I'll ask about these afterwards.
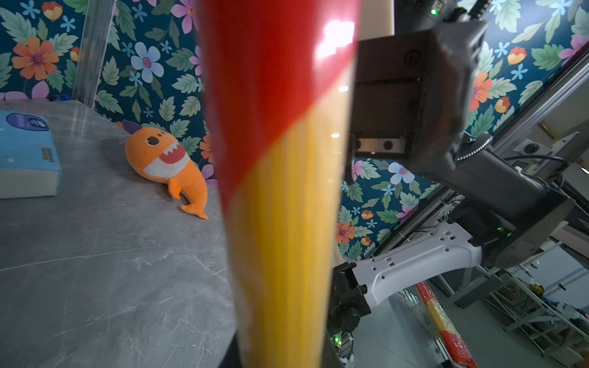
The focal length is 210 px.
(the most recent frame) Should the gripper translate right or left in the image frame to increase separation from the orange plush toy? right
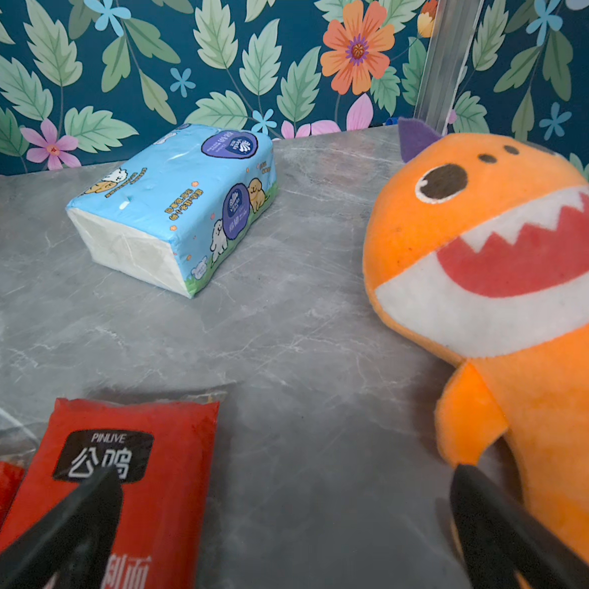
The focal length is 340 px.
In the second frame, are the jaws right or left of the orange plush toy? left
